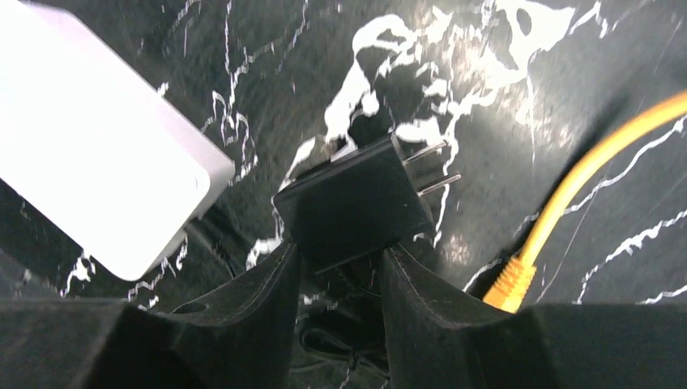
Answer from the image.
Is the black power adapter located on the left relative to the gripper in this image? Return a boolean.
False
